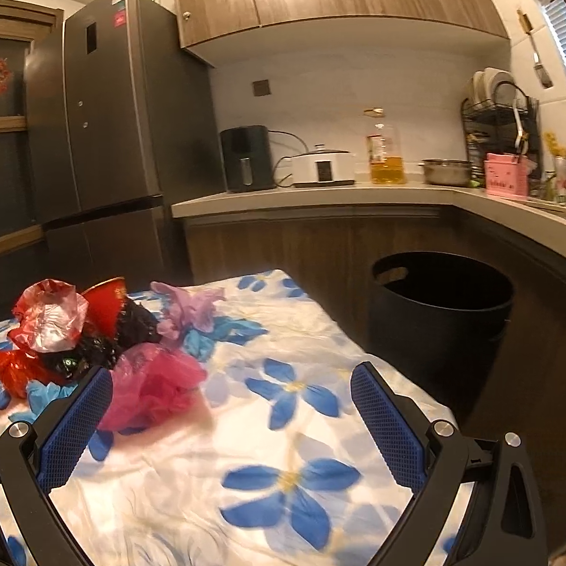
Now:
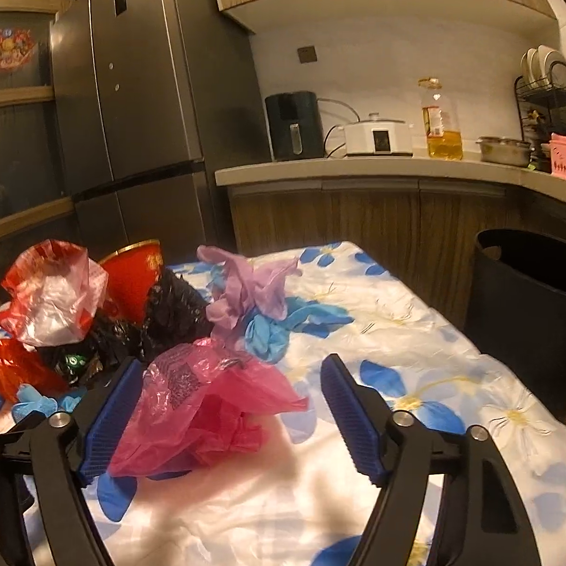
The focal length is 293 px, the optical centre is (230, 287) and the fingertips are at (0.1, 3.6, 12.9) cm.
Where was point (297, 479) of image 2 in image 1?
[213, 429]
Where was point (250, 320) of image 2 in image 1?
[187, 333]
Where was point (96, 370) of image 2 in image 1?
[84, 367]
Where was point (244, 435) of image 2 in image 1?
[178, 400]
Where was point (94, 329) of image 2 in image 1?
[81, 341]
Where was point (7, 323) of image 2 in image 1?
[20, 338]
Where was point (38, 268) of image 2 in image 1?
[39, 298]
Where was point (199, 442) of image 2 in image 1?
[150, 405]
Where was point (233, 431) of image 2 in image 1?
[171, 397]
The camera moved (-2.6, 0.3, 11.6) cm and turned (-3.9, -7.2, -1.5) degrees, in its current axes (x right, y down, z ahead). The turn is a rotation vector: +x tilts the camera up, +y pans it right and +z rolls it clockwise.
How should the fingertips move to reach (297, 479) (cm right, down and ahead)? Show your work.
In image 1: (213, 429)
Lens distortion: too large to triangulate
Depth ~ 14.1 cm
Right of the camera ~ 3.9 cm
Down from the camera ~ 11.2 cm
Offset = (right, down, depth) - fingertips = (3.9, 11.2, 14.1) - (0.1, 3.6, 12.9) = (3.8, 7.6, 1.2) cm
Would the fingertips close on that exact spot? no
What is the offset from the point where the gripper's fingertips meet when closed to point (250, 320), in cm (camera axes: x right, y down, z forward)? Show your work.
In image 1: (187, 333)
Lens distortion: small
Corrected for the turn = (187, 333) rotated by (3.9, 7.2, 1.5) degrees = (223, 312)
Parallax in x = 223 - 250 = -27 px
Pixels from centre = 223 - 230 = -7 px
Depth = (focal length * move right - pixels from centre * move ahead) / parallax = (293 * (-2.6) - (-7) * 11.6) / (-27) = (-761.8 - (-81.2)) / (-27) = -680.6 / (-27) = 25.2 cm
Right of the camera = (x - centre x) * depth / focal length = (250 - 230) * 25.2 / 293 = 1.7 cm
Down from the camera = (y - centre y) * depth / focal length = (320 - 287) * 25.2 / 293 = 2.8 cm
Offset = (right, down, depth) - fingertips = (1.7, 2.8, 25.2) - (0.1, 3.6, 12.9) = (1.6, -0.8, 12.3) cm
Would the fingertips close on that exact spot? no
